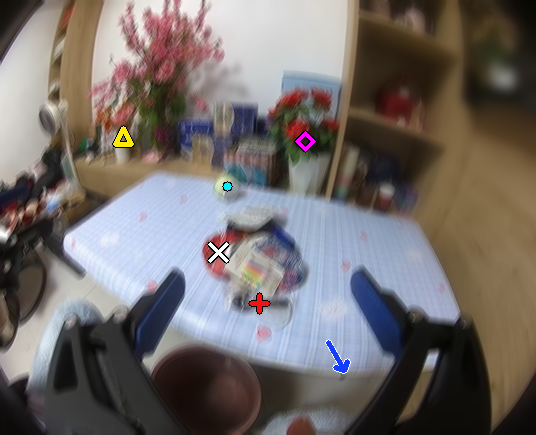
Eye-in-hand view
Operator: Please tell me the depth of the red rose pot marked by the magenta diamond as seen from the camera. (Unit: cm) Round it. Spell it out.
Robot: Sixty-eight centimetres.
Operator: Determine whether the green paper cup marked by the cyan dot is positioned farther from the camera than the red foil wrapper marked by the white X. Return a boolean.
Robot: True
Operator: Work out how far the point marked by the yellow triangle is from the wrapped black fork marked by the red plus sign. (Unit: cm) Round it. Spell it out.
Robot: One hundred thirty-two centimetres.
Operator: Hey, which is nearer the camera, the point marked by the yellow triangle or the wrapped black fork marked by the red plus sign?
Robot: The wrapped black fork marked by the red plus sign.
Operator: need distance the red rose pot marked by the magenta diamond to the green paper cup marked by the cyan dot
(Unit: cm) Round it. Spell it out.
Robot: Thirty-one centimetres.
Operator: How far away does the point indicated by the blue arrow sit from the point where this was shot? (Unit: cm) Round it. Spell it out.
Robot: Twenty-eight centimetres.
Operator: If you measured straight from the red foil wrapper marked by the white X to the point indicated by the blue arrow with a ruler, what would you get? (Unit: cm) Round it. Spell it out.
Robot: Thirty-five centimetres.
